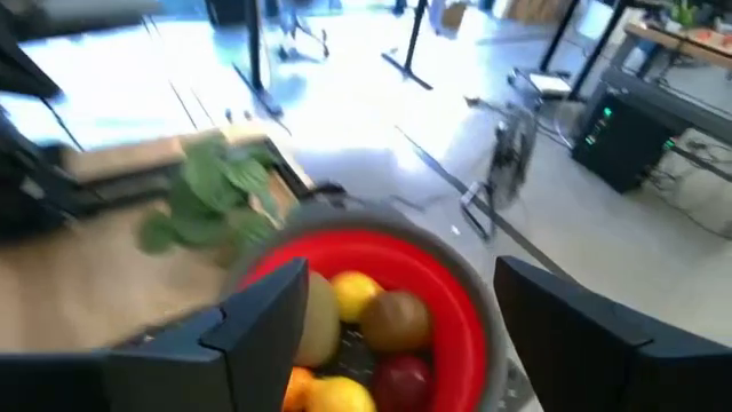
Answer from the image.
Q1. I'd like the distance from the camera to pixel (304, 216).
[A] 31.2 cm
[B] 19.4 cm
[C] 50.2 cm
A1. [A]

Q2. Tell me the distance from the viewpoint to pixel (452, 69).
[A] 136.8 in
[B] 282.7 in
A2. [A]

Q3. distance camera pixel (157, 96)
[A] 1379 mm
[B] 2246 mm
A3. [B]

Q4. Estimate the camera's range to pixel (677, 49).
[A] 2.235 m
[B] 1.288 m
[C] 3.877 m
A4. [A]

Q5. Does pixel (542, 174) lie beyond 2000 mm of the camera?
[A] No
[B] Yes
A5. [B]

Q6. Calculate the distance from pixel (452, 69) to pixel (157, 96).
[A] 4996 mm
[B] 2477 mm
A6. [B]

